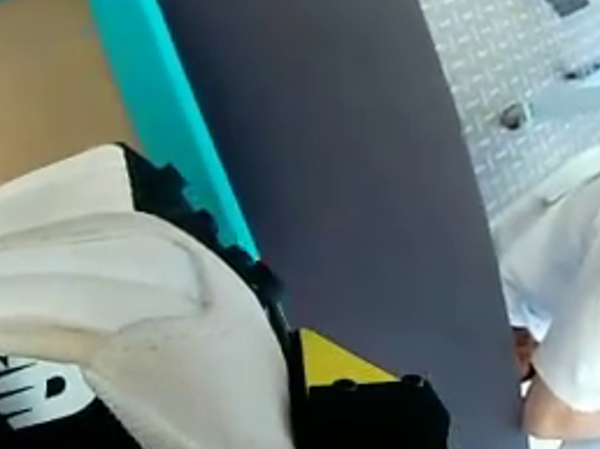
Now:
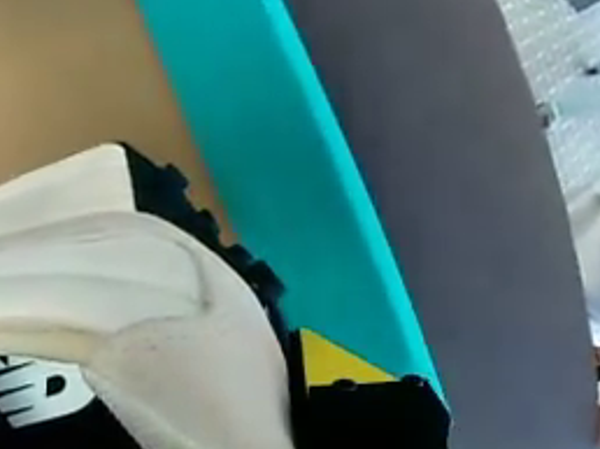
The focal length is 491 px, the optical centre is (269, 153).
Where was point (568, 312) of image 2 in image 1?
[488, 310]
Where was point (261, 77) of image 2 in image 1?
[170, 103]
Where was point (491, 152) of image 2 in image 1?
[408, 156]
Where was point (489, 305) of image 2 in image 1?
[398, 289]
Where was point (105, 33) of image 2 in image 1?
[74, 53]
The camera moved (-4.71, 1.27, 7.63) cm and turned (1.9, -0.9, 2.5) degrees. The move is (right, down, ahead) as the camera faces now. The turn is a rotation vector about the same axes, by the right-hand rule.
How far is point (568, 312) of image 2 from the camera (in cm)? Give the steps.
Same point in image 1: (488, 310)
Lens distortion: too large to triangulate
Depth: about 43.1 cm
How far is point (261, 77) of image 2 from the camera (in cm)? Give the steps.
Same point in image 1: (170, 103)
Lens distortion: small
Without the rotation = (170, 103) rotated by (-1.9, 0.9, -2.5) degrees = (177, 124)
Shift in x = 177 - 261 = -84 px
Pixels from centre = 177 - 269 = -92 px
Depth = (focal length * move right - pixels from centre * move ahead) / shift = (491 * (-4.71) - (-92) * 7.63) / (-84) = (-2312.61 - (-701.96)) / (-84) = -1610.65 / (-84) = 19.2 cm
